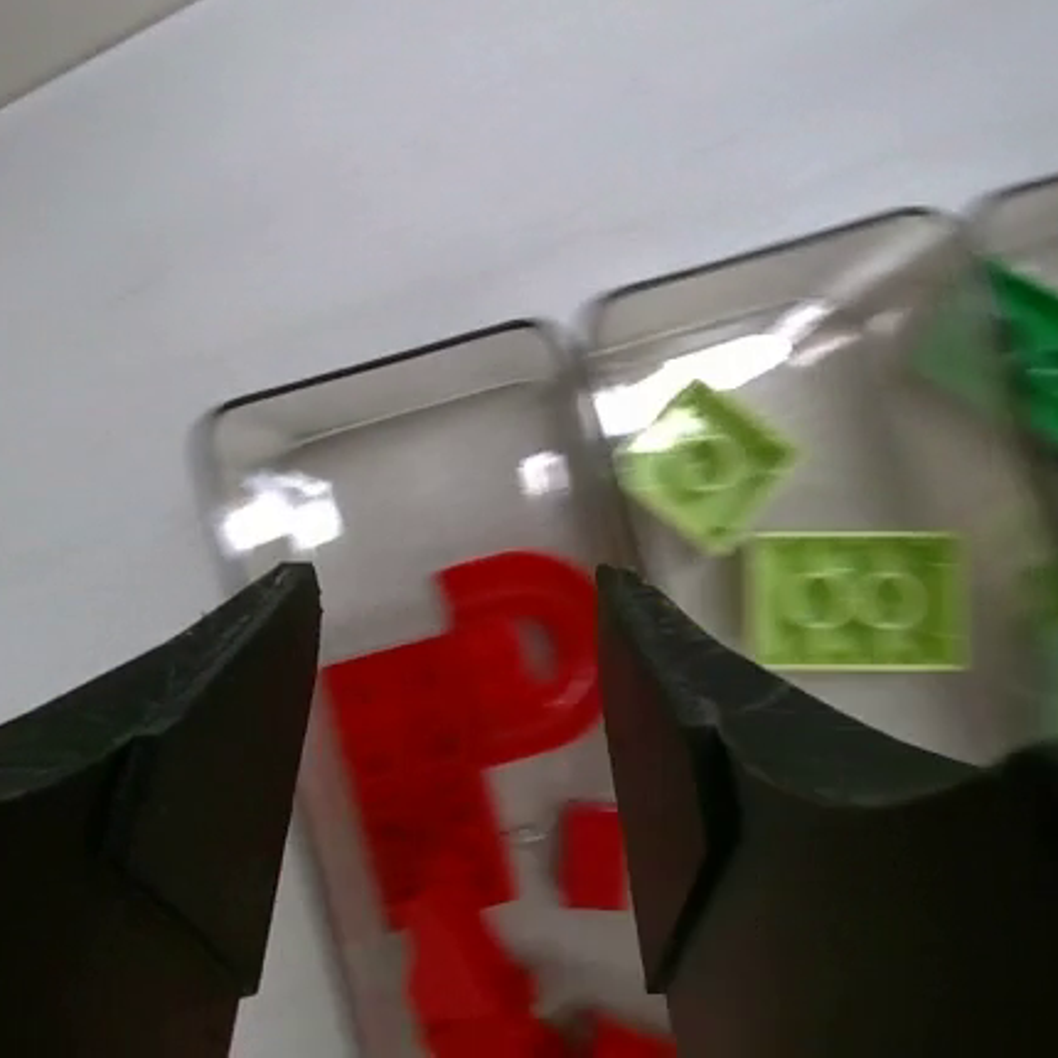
Okay, and how long is the green block at pixel column 837, row 601? No need to be exact. Spell it out. -> Forty-seven millimetres
The green block at pixel column 837, row 601 — how wide is it in reality? No need to be exact. Spell it out. -> Thirty-one millimetres
Depth estimate for the green block at pixel column 837, row 601, please. No need to be exact. Spell it out. -> Two hundred twenty-five millimetres
